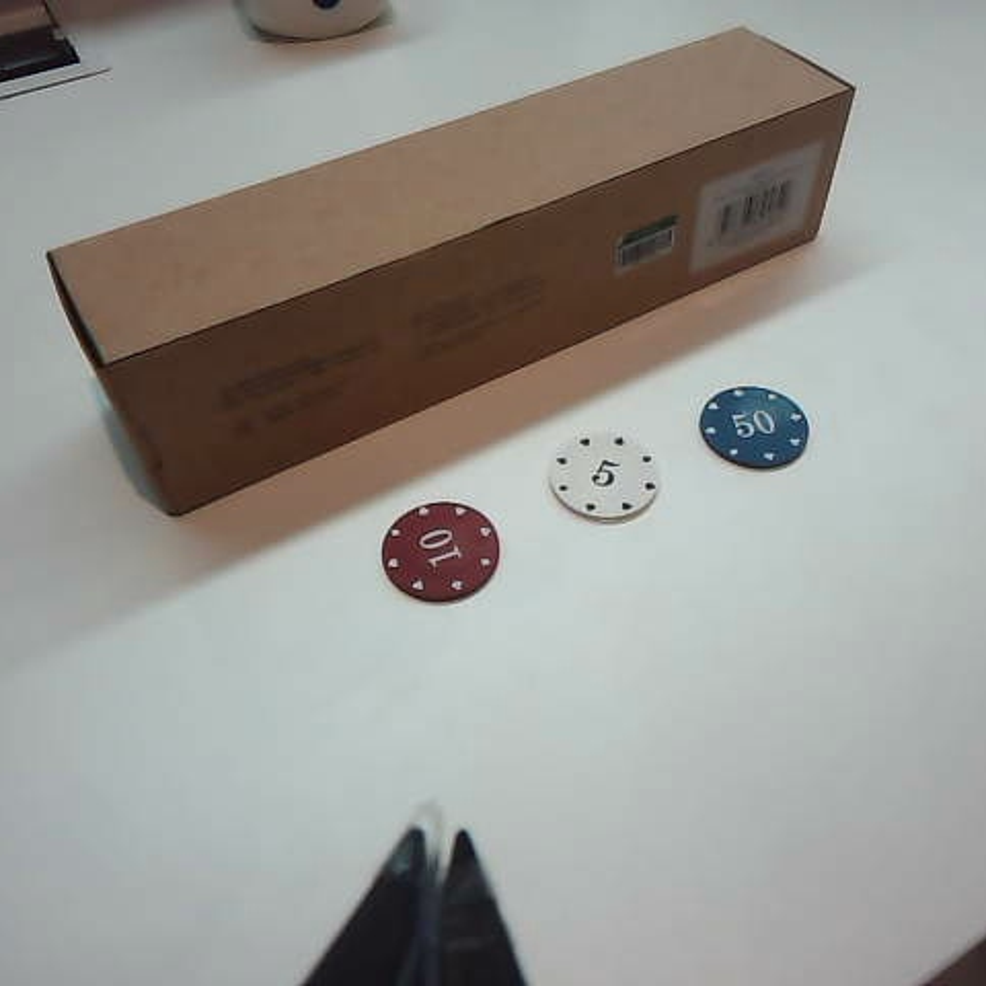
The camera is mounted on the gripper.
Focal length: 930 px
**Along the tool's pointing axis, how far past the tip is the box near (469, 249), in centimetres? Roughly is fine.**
approximately 24 cm

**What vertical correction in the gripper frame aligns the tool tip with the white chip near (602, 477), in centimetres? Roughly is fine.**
7 cm down

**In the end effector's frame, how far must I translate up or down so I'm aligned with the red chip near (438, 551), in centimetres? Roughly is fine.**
8 cm down

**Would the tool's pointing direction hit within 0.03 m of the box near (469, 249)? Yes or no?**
yes

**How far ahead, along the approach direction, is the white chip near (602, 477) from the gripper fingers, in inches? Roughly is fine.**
approximately 9 in

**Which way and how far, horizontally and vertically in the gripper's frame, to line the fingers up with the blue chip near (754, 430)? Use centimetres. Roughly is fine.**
9 cm right / 6 cm down

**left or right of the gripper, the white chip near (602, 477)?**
right

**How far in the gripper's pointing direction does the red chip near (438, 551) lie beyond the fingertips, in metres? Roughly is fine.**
approximately 0.19 m

